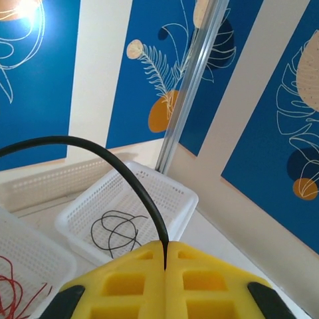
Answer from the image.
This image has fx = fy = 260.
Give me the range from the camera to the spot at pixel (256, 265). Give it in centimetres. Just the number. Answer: 83.0
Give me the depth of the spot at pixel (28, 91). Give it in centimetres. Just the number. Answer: 55.8
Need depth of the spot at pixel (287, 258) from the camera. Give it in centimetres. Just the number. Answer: 75.1
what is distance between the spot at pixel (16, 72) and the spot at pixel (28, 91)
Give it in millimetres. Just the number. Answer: 47
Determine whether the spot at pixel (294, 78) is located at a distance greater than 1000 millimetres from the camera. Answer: nope
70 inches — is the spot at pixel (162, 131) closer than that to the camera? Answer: yep
